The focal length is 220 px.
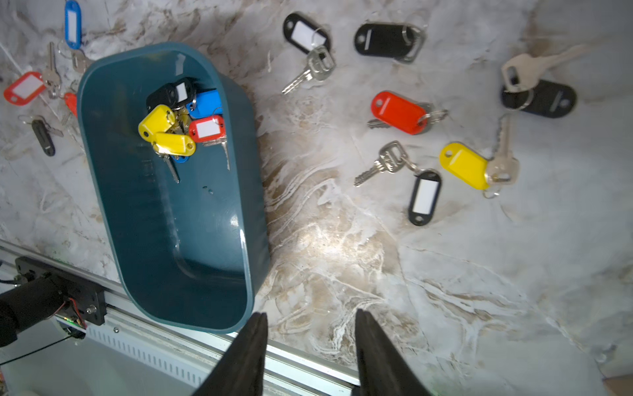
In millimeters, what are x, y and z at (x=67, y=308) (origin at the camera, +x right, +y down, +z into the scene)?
(-423, 180, 383)

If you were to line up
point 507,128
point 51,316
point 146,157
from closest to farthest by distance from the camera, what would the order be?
point 507,128, point 146,157, point 51,316

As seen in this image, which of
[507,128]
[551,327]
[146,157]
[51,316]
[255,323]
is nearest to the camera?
[255,323]

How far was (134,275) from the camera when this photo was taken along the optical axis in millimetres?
250

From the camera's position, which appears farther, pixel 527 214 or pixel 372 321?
pixel 527 214

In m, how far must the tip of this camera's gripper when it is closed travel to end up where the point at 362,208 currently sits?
0.143

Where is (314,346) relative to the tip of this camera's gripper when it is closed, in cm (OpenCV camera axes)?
(0.3, 12.2, 18.1)

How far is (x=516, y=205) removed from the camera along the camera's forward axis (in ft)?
0.617

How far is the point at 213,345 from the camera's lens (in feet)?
1.058

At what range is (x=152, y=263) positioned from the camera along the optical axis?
26.7cm

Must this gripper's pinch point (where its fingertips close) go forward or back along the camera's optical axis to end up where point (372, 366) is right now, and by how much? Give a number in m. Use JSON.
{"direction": "back", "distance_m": 0.021}

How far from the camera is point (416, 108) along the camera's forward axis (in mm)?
189

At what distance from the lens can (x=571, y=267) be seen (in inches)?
7.37

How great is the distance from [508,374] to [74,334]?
2.197 feet

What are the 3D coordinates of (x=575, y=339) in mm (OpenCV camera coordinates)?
(236, 119, 198)

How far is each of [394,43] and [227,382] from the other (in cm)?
22.4

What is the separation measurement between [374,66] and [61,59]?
391mm

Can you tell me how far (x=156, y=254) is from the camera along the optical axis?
0.272 metres

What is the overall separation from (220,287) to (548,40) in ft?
1.222

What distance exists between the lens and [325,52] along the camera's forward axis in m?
0.198

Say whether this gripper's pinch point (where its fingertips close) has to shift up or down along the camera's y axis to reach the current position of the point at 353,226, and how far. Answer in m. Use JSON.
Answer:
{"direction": "up", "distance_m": 0.022}

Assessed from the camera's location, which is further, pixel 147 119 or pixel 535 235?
pixel 147 119

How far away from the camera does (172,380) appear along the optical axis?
367 mm

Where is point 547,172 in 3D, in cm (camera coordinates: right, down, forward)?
(18.9, -1.8, 17.8)

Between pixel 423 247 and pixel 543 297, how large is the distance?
4.20 inches

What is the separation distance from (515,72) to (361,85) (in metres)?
0.115
